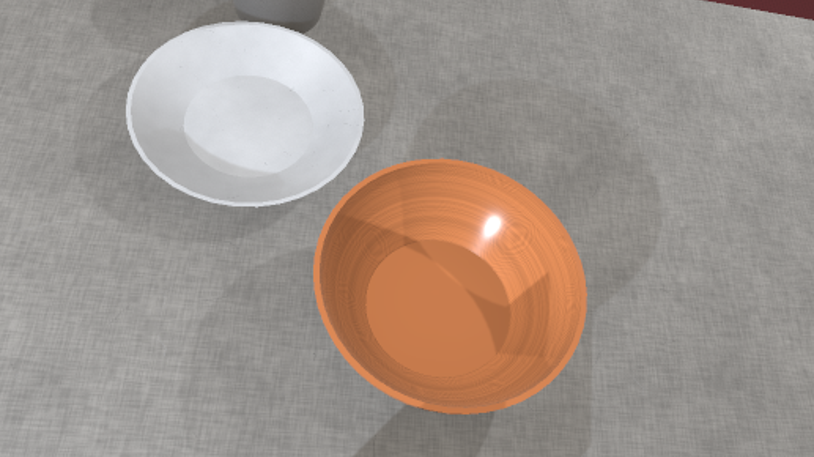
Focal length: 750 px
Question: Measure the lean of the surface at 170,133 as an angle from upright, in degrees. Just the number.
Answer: 61

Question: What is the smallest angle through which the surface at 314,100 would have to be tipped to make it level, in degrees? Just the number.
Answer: 26

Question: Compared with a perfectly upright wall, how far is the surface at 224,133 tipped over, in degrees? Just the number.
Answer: 90

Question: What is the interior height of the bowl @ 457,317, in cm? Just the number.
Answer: 4.7

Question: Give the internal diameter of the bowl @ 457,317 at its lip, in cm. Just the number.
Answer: 15.9

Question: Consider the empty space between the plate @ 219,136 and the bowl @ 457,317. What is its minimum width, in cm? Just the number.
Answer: 3.6

